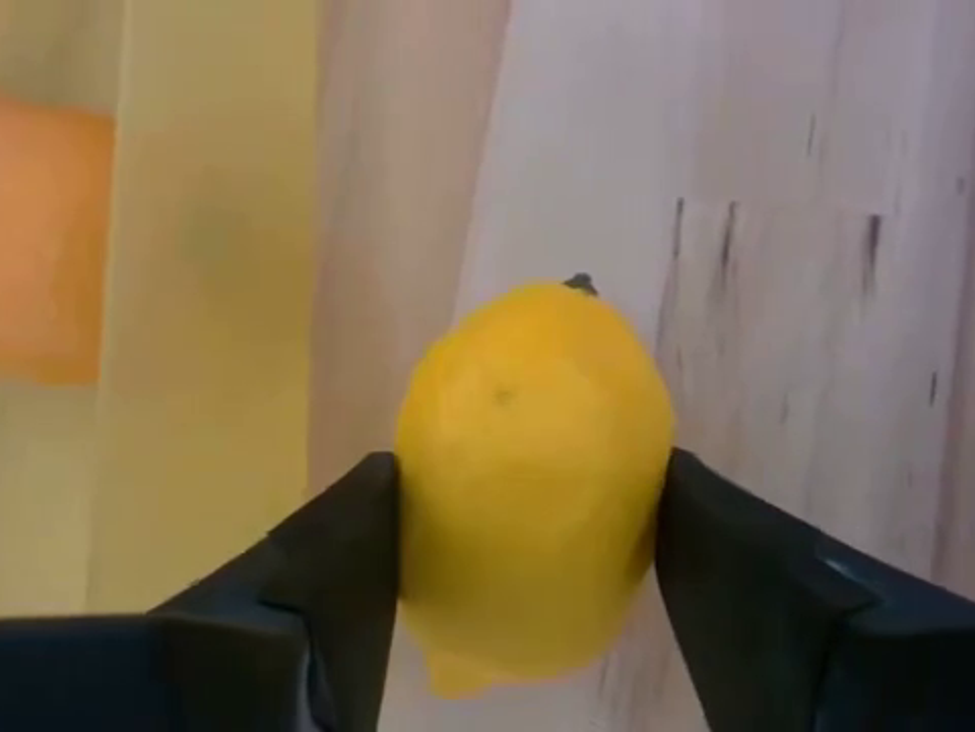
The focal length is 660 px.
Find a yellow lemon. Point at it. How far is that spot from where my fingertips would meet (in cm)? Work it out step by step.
Where the fingertips would meet: at (526, 488), depth ≈ 11.0 cm
Yellow lemon: at (537, 419), depth ≈ 9.3 cm
Forward = object depth - fingertip depth = 9.3 - 11.0 = -1.7 cm
Right of the fingertips ≈ 0.0 cm
Down from the fingertips ≈ -1.3 cm
Straight-line distance = sqrt(forward^2 + right^2 + down^2) = sqrt((-1.7)^2 + 0.0^2 + (-1.3)^2) = 2.1 cm
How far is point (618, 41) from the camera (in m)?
0.146
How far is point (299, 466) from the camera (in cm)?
14.6
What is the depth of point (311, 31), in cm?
15.9
